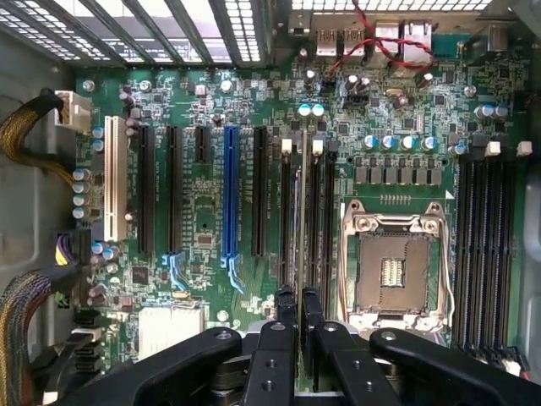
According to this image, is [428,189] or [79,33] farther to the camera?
[428,189]

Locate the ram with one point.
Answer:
(302, 212)

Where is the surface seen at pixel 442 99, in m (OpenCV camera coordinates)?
(0.121, -0.075, 0.231)

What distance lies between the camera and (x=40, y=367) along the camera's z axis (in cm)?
22.1

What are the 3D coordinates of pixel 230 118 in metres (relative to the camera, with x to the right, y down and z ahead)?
(-0.028, -0.063, 0.237)

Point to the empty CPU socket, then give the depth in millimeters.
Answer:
(393, 271), 236 millimeters

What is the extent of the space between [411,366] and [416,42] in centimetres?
18.6

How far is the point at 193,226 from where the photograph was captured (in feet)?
0.793

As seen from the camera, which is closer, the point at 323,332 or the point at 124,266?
the point at 323,332

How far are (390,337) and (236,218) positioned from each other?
0.496 feet

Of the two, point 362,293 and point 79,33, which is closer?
point 79,33

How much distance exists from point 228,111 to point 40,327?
7.85 inches

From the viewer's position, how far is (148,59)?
225 millimetres

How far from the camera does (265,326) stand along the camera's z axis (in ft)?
0.381

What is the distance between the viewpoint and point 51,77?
225mm

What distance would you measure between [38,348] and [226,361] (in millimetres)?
200

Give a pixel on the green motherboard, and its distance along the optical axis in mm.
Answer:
(204, 220), 241 mm

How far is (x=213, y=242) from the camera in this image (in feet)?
0.792

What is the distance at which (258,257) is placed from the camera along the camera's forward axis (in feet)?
0.788

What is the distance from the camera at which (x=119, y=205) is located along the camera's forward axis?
0.231 m
